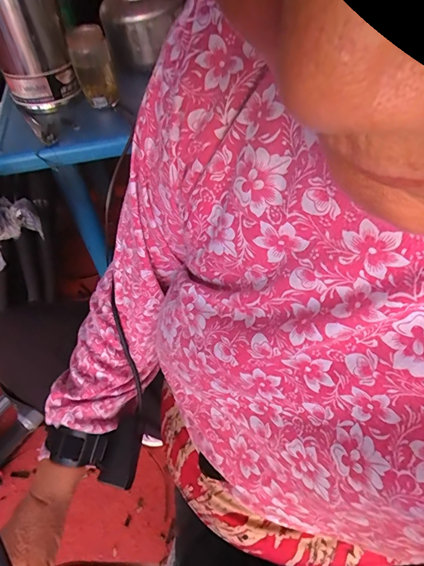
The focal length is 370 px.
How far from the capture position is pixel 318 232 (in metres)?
0.185

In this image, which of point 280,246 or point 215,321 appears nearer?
point 280,246

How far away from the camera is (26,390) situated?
0.597 m

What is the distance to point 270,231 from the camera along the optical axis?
200 millimetres

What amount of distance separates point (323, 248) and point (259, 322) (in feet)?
0.211

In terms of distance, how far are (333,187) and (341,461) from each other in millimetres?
155

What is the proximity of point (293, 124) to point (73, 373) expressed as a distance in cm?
32.6

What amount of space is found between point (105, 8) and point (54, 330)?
73.7cm

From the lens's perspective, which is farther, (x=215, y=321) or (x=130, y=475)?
(x=130, y=475)

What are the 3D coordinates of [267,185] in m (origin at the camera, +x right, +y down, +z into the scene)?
(0.029, -0.050, 0.194)

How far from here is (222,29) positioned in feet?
0.648

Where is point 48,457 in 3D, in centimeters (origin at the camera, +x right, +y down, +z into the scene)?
(-16.4, 17.6, 37.6)

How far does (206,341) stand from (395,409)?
119 mm

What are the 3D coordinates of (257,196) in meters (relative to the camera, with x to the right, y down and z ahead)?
(0.024, -0.046, 0.198)

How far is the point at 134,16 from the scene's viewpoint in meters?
0.836

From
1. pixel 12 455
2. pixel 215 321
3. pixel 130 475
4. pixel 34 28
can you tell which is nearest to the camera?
pixel 215 321

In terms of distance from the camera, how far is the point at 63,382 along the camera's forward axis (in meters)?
0.409

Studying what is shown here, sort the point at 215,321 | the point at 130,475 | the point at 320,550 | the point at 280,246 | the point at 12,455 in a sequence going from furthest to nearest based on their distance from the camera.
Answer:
the point at 12,455, the point at 130,475, the point at 320,550, the point at 215,321, the point at 280,246

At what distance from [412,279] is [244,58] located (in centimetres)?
13.9

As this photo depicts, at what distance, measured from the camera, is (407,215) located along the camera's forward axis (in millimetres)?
112

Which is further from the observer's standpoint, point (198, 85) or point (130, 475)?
point (130, 475)

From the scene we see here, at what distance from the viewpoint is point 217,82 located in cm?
20.8

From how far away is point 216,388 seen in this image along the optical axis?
10.76 inches
